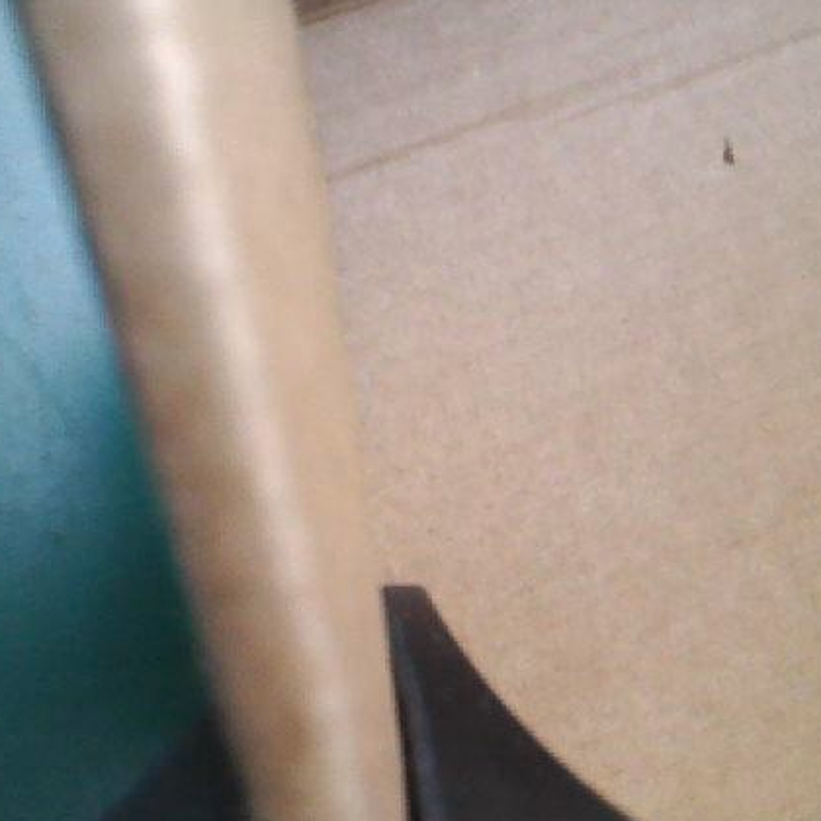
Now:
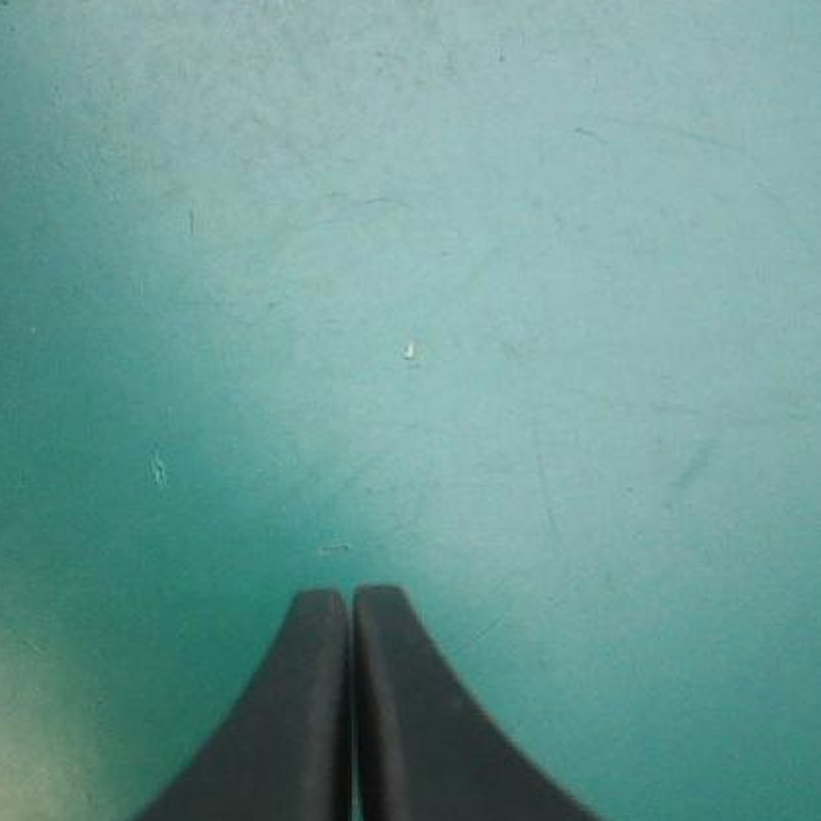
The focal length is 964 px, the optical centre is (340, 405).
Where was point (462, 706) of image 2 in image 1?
on the gripper
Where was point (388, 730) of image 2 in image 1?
on the gripper
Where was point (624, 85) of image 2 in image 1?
out of view
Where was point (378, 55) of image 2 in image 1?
out of view
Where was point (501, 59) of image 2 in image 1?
out of view
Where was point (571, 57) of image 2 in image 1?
out of view
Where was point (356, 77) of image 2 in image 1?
out of view
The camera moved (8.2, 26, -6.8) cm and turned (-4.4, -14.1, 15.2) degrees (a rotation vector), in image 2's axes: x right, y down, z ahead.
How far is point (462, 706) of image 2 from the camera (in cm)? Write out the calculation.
Match in image 1: it moves with the camera, so can't triangulate
Depth by eye ≈ 8.8 cm
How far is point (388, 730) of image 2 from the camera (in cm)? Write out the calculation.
Match in image 1: it moves with the camera, so can't triangulate
Depth by eye ≈ 8.4 cm
